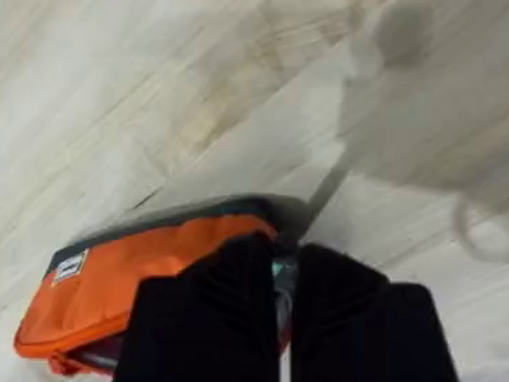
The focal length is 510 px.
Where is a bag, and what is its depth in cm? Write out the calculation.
Location: (74, 321)
Endpoints: (31, 357), (211, 206)
Span in pixels = √((211 − 31)² + (357 − 206)²) = 235 px
Actual span ≈ 16.1 cm
Distance = focal length × actual span / span in pixels = 510 × 16.1 / 235 = 34.9 cm
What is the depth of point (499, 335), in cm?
32.9
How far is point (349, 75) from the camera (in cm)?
30.0
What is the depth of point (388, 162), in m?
0.311
